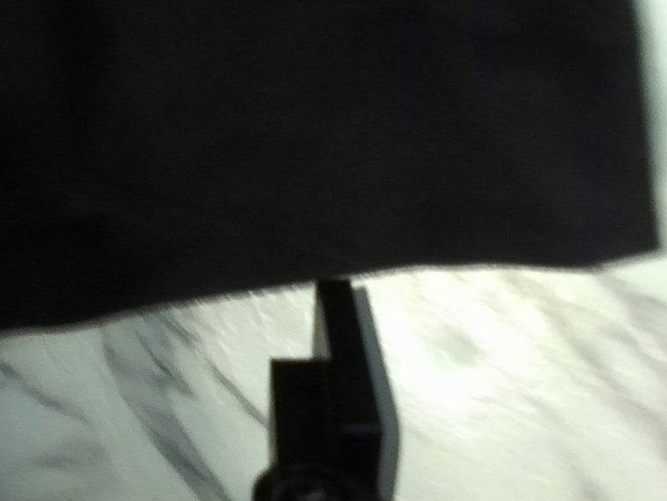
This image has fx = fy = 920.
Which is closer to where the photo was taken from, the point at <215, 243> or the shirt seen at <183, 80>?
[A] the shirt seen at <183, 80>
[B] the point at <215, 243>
[A]

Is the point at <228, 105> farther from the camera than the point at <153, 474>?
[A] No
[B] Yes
[A]

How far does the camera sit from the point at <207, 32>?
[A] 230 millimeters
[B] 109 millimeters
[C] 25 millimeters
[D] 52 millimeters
[A]

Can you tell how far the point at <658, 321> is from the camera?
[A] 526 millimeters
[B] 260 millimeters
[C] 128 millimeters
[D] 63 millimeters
[B]

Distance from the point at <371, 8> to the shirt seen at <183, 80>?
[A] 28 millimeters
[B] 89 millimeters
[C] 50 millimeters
[C]

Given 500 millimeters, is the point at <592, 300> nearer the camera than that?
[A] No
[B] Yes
[B]

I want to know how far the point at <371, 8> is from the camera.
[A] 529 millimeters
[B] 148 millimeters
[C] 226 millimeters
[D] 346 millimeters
[C]

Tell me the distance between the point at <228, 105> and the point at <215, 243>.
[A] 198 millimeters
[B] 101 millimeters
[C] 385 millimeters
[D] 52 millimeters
[D]

